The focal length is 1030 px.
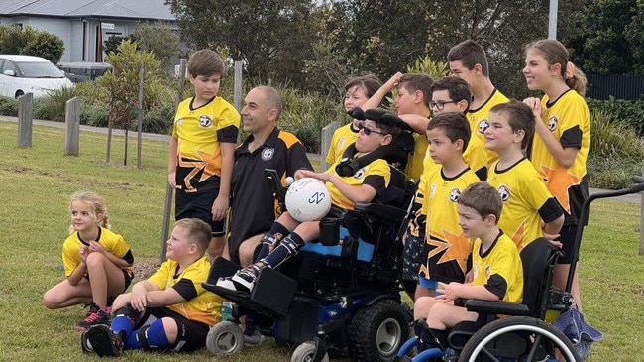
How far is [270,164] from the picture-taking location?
711 centimetres

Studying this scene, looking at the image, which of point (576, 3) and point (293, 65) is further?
point (293, 65)

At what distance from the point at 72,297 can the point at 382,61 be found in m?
16.4

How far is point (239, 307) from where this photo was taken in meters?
6.58

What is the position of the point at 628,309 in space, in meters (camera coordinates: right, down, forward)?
(2.51, 1.06, 8.41)

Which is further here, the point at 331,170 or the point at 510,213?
the point at 331,170

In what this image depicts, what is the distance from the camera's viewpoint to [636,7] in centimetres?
3381

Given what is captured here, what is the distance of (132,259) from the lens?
752cm

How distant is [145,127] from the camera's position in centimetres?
2553

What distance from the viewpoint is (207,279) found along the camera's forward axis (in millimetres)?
6586

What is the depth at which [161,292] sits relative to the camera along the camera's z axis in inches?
263

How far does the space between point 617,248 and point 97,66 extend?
32769 mm

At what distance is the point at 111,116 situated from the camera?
17.8 meters

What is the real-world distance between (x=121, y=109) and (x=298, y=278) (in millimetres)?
12563

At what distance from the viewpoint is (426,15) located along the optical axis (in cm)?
2258

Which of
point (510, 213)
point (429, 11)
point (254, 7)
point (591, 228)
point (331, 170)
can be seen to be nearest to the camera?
point (510, 213)

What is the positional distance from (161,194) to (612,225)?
6205mm

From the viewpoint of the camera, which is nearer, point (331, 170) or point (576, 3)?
point (331, 170)

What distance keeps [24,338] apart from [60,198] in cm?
700

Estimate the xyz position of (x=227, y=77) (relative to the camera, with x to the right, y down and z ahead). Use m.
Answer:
(-1.47, -1.60, 15.91)

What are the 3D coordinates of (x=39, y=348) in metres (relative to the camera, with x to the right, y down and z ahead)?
(-1.81, 1.07, 6.57)

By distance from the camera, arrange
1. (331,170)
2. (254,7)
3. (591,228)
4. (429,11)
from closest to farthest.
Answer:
(331,170) → (591,228) → (429,11) → (254,7)

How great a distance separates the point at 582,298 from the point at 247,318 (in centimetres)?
341
